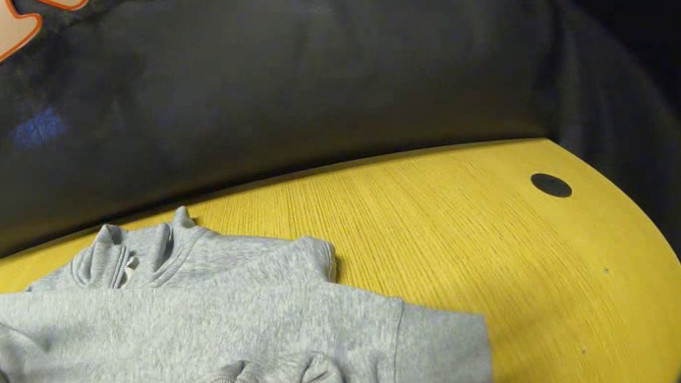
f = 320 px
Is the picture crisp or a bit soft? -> A bit soft and grainy
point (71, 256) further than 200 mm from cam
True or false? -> True
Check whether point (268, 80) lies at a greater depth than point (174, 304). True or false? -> True
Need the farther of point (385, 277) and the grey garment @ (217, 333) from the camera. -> point (385, 277)
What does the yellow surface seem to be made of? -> It seems to be wood or a wood-effect laminate, with visible grain lines.
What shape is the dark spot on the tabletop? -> It looks like a flat oval.
